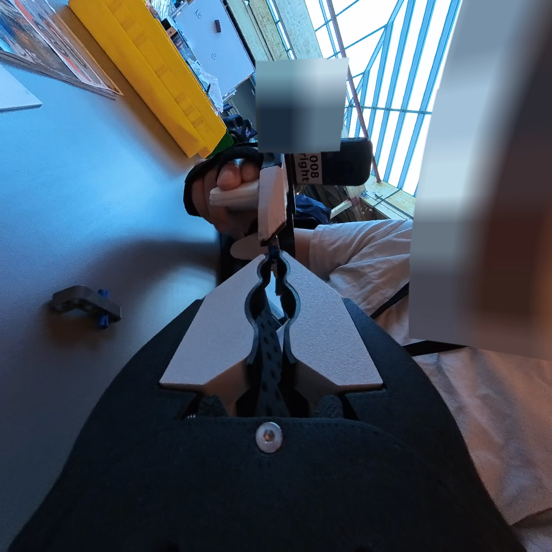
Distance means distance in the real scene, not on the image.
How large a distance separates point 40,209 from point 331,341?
0.581 ft

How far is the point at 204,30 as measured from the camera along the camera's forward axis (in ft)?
9.413

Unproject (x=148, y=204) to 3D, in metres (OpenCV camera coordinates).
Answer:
(-0.137, -0.076, 0.249)

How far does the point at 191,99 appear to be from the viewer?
1.477 ft

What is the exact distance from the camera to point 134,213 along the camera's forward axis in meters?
0.217

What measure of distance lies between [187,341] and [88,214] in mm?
152

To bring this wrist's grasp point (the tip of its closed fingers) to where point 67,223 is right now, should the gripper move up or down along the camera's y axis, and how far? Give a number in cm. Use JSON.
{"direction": "up", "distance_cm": 1.9}

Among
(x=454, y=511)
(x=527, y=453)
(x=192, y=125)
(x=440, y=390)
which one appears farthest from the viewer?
(x=192, y=125)

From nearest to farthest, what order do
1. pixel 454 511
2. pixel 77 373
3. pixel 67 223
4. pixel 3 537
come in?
pixel 454 511
pixel 3 537
pixel 77 373
pixel 67 223

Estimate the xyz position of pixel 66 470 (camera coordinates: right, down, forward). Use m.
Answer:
(-0.044, 0.041, 0.049)

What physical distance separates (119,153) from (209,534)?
1.060ft

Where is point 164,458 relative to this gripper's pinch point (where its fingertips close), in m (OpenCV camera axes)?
(-0.022, 0.051, -0.106)

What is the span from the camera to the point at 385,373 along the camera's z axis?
0.067 metres

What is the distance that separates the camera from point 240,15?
481.3cm

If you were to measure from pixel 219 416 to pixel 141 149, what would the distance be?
367mm

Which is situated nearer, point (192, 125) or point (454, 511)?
point (454, 511)

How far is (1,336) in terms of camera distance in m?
0.091

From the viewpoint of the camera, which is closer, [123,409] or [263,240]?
[123,409]

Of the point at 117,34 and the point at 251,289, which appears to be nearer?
the point at 251,289

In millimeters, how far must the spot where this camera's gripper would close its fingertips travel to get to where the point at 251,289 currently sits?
56

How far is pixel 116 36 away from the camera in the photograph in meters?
0.391

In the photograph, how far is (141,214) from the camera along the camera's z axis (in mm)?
225

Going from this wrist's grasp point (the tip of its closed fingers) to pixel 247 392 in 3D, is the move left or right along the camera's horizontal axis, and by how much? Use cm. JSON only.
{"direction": "left", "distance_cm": 2.3}

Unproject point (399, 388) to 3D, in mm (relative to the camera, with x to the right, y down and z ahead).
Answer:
(34, 31, 63)

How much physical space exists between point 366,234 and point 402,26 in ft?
23.270

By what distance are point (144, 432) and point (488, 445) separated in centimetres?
28.9

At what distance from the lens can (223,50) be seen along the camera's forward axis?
2996 millimetres
